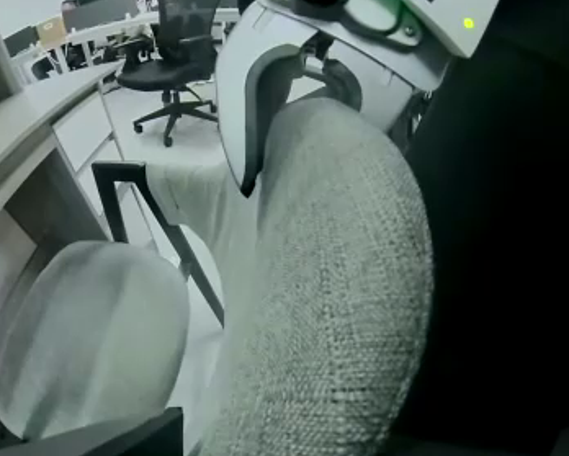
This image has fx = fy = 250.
Are the camera and the spot at pixel column 174, row 95 more than 2200 mm apart?
=> No
Please give distance of the spot at pixel column 61, row 115 from the spot at pixel column 157, row 237. Roughly is fine.
=> 701 mm
What's the depth to the spot at pixel column 58, row 157? Roughly is fine.
=> 402 mm
For the spot at pixel column 13, row 299 and the spot at pixel column 249, row 113, whose distance to the camera is larger?
=> The spot at pixel column 13, row 299
Measure the straight-line distance from the spot at pixel column 182, row 108 to the spot at pixel column 249, row 113. Roughly is fine.
=> 1845 mm
What's the distance from my viewpoint to the spot at pixel column 182, row 108? Roughly is fine.
=> 1660 mm
